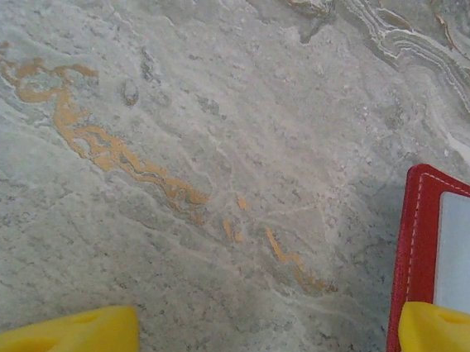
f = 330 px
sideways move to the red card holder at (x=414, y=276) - 1.8 inches to the right
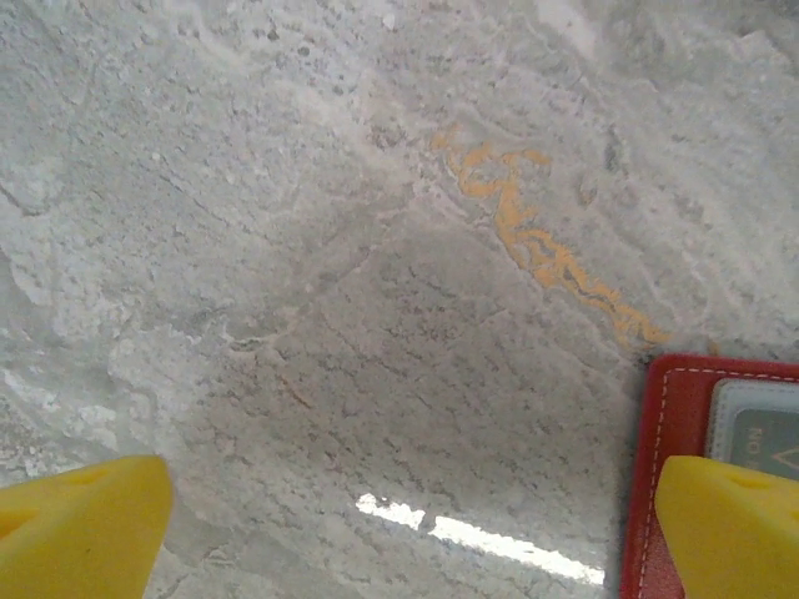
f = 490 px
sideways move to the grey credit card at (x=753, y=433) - 3.1 inches to the right
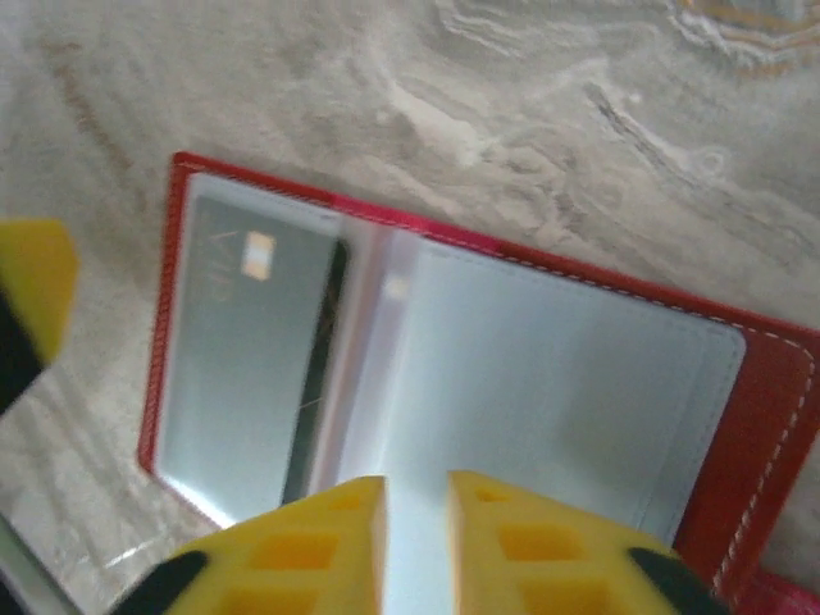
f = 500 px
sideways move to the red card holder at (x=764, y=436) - 2.2 inches to the right
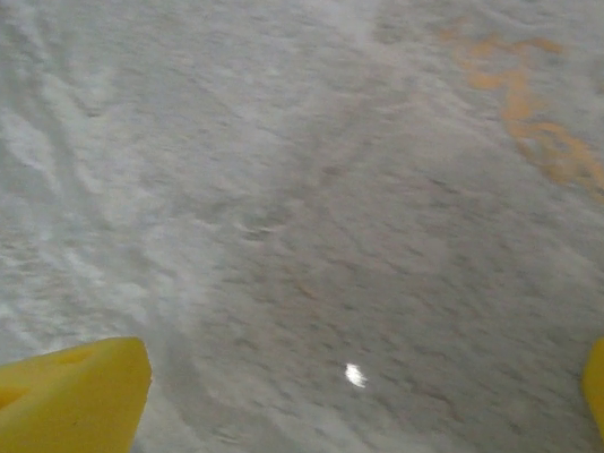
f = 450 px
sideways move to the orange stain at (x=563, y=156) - 1.6 inches to the right
